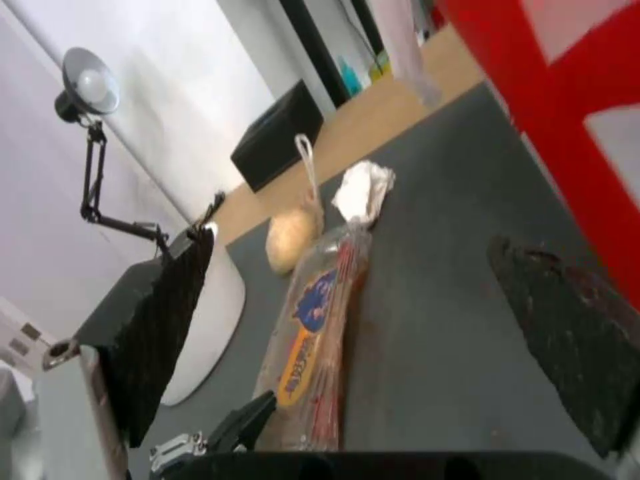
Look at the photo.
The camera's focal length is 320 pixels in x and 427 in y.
**Question:** ok so the point at (235, 403) and the point at (32, 179), which one is further away from the camera in this shot
Reply in plain English.
**Answer:** The point at (32, 179) is deeper.

**Question:** Depth-wise, the point at (311, 75) or the point at (417, 413): which comes first? Reply in plain English.
**Answer:** The point at (417, 413) is nearer.

**Question:** How far from the camera would you say the point at (225, 399) is? (in m) Reply in plain English.
**Answer:** 0.421 metres, roughly.

